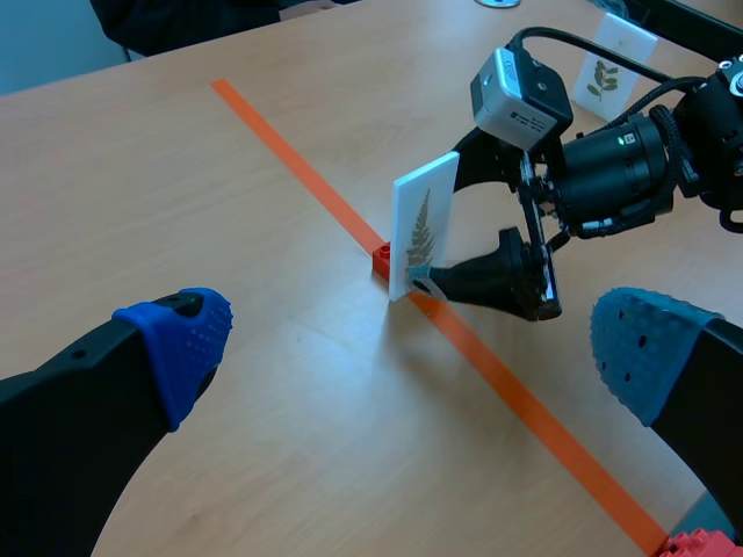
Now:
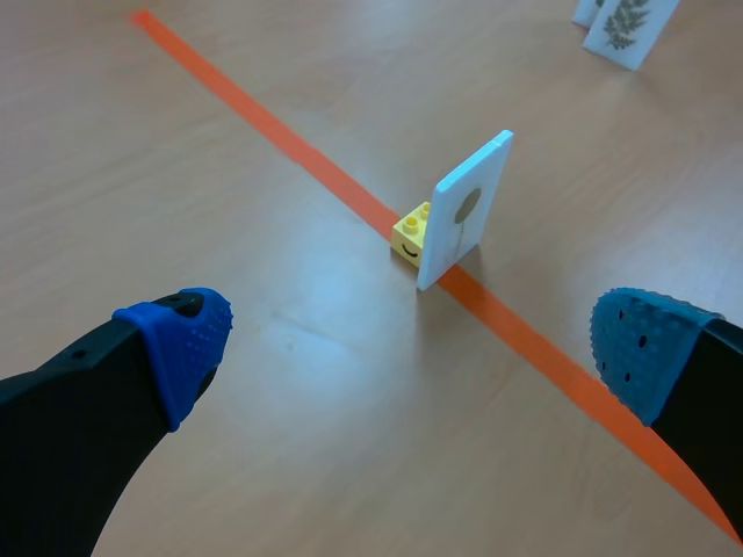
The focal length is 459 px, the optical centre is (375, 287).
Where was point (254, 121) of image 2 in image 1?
[294, 169]
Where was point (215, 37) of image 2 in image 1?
[274, 103]
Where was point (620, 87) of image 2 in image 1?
hidden
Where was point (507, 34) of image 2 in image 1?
hidden
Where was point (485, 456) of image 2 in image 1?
[424, 428]
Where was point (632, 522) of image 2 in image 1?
[526, 490]
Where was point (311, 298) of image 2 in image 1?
[316, 303]
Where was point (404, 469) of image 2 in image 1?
[363, 429]
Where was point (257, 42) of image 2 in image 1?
[305, 108]
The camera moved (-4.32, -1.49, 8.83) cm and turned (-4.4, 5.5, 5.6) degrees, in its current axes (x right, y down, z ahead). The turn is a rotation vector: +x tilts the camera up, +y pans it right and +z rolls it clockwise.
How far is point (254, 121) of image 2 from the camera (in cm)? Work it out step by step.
Match in image 1: (294, 169)
Lens distortion: small
Corrected for the turn = (294, 169) rotated by (4.4, -5.5, -5.6) degrees = (232, 139)
Parallax in x = 232 - 254 = -22 px
Pixels from centre = 232 - 375 = -143 px
Depth = (focal length × move right - pixels from centre × move ahead) / parallax = (459 × (-4.32) - (-143) × 8.83) / (-22) = (-1982.88 - (-1262.69)) / (-22) = -720.19 / (-22) = 32.7 cm
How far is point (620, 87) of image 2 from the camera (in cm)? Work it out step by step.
Match in image 1: hidden, so can't triangulate
Depth by eye ≈ 39.0 cm
